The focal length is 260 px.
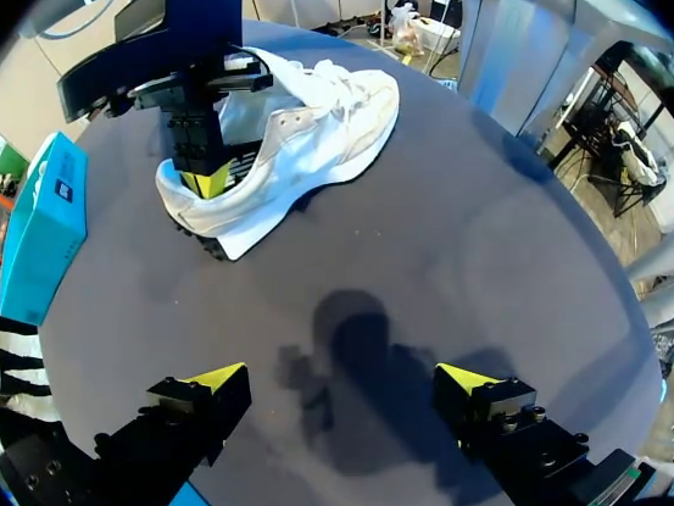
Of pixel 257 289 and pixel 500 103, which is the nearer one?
pixel 257 289

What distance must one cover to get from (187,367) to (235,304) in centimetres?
9.5

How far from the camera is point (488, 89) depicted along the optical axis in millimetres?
487

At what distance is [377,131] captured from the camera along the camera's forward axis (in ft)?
0.824

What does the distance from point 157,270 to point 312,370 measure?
227 millimetres

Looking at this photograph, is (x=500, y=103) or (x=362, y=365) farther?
(x=500, y=103)

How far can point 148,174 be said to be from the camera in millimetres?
330

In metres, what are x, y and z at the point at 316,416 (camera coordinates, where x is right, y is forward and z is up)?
(-0.020, 0.202, -0.149)

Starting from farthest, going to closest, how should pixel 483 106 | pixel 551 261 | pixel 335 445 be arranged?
pixel 483 106
pixel 551 261
pixel 335 445

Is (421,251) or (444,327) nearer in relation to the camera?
(444,327)

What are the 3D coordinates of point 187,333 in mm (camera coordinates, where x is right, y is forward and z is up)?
(-165, 238, -85)

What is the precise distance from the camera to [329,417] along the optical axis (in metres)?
0.200

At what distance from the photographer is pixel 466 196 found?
0.262m

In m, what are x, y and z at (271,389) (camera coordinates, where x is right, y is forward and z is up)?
(-0.063, 0.213, -0.128)

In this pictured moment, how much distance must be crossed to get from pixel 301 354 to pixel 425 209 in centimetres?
19.3

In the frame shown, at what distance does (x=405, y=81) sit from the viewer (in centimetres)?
34.3

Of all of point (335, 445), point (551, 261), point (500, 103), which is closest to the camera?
point (335, 445)

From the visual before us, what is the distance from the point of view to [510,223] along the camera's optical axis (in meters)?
0.247

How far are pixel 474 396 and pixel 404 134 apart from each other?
0.310 m

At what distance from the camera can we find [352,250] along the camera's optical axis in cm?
25.2

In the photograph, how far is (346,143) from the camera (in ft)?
0.793

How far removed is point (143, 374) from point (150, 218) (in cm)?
21.2

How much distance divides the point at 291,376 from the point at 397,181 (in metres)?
0.231
